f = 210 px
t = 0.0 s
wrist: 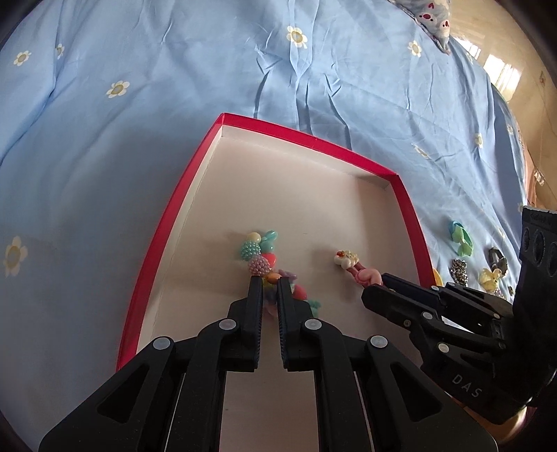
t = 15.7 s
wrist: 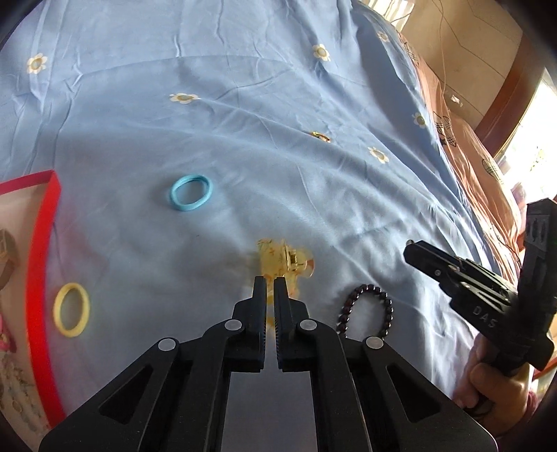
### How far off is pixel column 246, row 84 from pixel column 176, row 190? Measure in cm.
26.1 cm

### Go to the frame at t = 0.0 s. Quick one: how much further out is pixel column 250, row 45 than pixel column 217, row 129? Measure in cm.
8.7 cm

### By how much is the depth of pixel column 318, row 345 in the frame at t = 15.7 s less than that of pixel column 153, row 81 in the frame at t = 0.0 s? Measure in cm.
20.0 cm

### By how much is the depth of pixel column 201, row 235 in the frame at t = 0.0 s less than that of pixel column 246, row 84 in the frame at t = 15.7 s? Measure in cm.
16.9 cm

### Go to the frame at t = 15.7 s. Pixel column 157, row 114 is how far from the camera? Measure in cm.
22.1 cm

